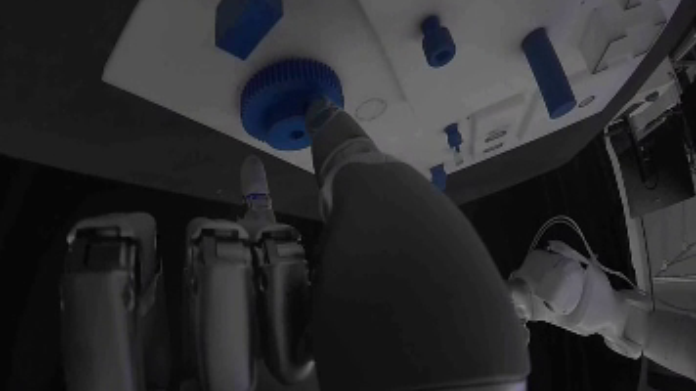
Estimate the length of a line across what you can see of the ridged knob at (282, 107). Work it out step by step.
Real span ~ 5.1 cm
Edges: (257, 138), (319, 63)
Apparent span = sqrt((319 - 257)**2 + (138 - 63)**2) = 97 px
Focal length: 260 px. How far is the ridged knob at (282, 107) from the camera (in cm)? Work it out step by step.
Depth = focal length * real span / apparent span = 260 * 5.1 / 97 = 13.7 cm
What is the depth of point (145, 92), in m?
0.122
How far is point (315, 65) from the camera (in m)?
0.128
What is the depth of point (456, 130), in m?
0.219
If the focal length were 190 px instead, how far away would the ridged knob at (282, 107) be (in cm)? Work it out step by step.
Depth = focal length * real span / apparent span = 190 * 5.1 / 97 = 10.0 cm
